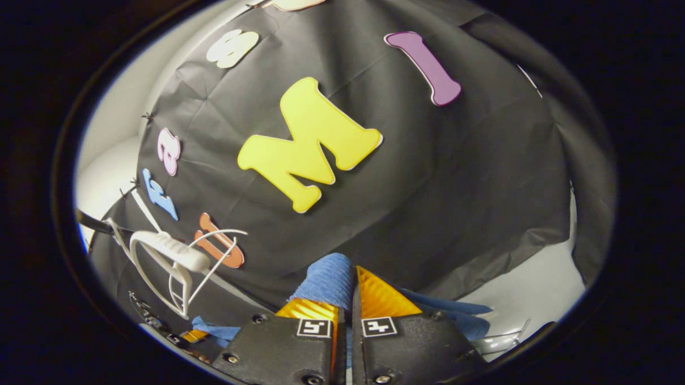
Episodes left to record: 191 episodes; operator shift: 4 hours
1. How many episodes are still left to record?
191 episodes
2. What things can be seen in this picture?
Colourful letter shapes, a dark cloth, blue material, a white object with thin loops, and a gripper with orange-yellow tips and printed markers.
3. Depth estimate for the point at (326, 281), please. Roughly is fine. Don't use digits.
eleven centimetres
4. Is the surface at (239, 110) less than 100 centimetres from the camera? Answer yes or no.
yes
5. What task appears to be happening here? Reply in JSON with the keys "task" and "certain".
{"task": "handling blue material with a gripper near a dark cloth with letter shapes", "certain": false}
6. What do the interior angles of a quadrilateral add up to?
360 degrees
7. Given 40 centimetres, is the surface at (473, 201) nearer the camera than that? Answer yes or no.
no
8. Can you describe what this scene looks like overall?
A wide, round camera view shows a dark cloth with colourful letter shapes on it, including a large yellow M and a purple I. Black gripper fingers with orange-yellow tips and small black-and-white markers reach in from the bottom, with blue material between and beside them. A white object with thin curved loops is at the left.
